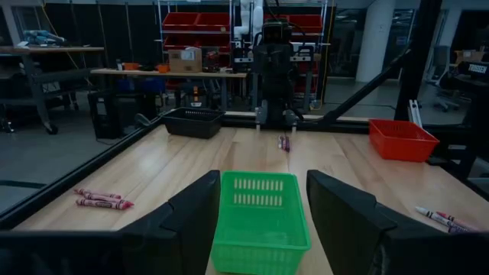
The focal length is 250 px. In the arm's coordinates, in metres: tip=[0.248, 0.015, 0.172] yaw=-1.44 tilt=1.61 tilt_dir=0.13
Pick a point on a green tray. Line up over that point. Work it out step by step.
Green tray: pixel (262, 247)
Where the gripper would land: below the picture
Gap right in the picture ≈ 0.008 m
Gap up in the picture ≈ 0.100 m
Picture right, in the arm's axes = (cos(yaw), sin(yaw)) = (cos(-1.44), sin(-1.44)) = (0.130, -0.991)
Picture up, in the arm's axes = (-sin(yaw), cos(yaw)) = (0.991, 0.130)
Move = gap right · picture right + gap up · picture up = 0.008 · (0.130, -0.991) + 0.100 · (0.991, 0.130) = (0.100, 0.005) m
New position = tip + move = (0.248, 0.015) + (0.100, 0.005) = (0.348, 0.020) m
Distance to move = √(0.100² + 0.005²) = 0.100 m
Lined up before moving (within 0.02 m)? 0.100 ≥ 0.02, so no
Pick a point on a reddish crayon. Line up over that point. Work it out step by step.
Reddish crayon: pixel (85, 202)
Where the gripper would land: below the picture
Gap right in the picture ≈ -0.260 m
Gap up in the picture ≈ 0.241 m
Picture right, in the arm's axes = (cos(yaw), sin(yaw)) = (cos(-1.44), sin(-1.44)) = (0.130, -0.991)
Picture up, in the arm's axes = (-sin(yaw), cos(yaw)) = (0.991, 0.130)
Move = gap right · picture right + gap up · picture up = -0.260 · (0.130, -0.991) + 0.241 · (0.991, 0.130) = (0.205, 0.289) m
New position = tip + move = (0.248, 0.015) + (0.205, 0.289) = (0.453, 0.304) m
Distance to move = √(0.205² + 0.289²) = 0.354 m
Lined up before moving (within 0.02 m)? 0.354 ≥ 0.02, so no
